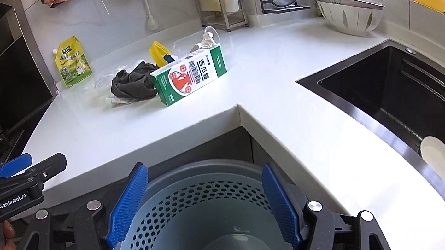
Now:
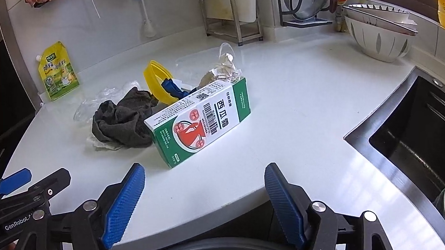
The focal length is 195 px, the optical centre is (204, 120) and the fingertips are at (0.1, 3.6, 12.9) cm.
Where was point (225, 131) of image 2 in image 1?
[206, 82]
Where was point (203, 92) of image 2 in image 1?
[189, 55]
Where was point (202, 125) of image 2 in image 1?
[189, 75]
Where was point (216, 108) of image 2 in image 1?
[198, 65]
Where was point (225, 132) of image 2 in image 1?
[207, 83]
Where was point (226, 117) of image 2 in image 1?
[206, 72]
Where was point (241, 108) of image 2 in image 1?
[218, 67]
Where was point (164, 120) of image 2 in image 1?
[163, 70]
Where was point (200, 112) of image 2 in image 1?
[187, 67]
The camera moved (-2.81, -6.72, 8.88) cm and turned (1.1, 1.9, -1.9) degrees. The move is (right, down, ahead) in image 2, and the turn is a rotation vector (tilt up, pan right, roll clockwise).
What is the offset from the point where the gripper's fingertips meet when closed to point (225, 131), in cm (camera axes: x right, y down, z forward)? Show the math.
In image 1: (206, 82)
Lens distortion: small
Without the rotation = (206, 82) rotated by (-1.1, -1.9, 1.9) degrees = (201, 86)
Parallax in y = 86 − 131 = -45 px
Pixels from centre = 86 − 120 = -34 px
Depth = (focal length × move down − pixels from centre × move ahead) ÷ parallax = (195 × (-6.72) − (-34) × 8.88) ÷ (-45) = (-1310.4 − (-301.92)) ÷ (-45) = -1008.48 ÷ (-45) = 22.4 cm
Right of the camera = (x − centre x) × depth ÷ focal length = (225 − 204) × 22.4 ÷ 195 = 2.4 cm
Down from the camera = (y − centre y) × depth ÷ focal length = (131 − 120) × 22.4 ÷ 195 = 1.3 cm
From the fingertips = (right, down, depth) − fingertips = (2.4, 1.3, 22.4) − (0.1, 3.6, 12.9) = (2.3, -2.3, 9.5) cm
If I closed now, would that point be between the fingertips? no
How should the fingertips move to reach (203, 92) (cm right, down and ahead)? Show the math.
In image 1: (189, 55)
Lens distortion: too large to triangulate
Depth by eye ≈ 20.3 cm
Right of the camera = (x − centre x) × depth ÷ focal length = (203 − 204) × 20.3 ÷ 195 = -0.1 cm
Down from the camera = (y − centre y) × depth ÷ focal length = (92 − 120) × 20.3 ÷ 195 = -2.9 cm
From the fingertips = (right, down, depth) − fingertips = (-0.1, -2.9, 20.3) − (0.1, 3.6, 12.9) = (-0.2, -6.5, 7.4) cm
If I closed now, would that point be between the fingertips? no
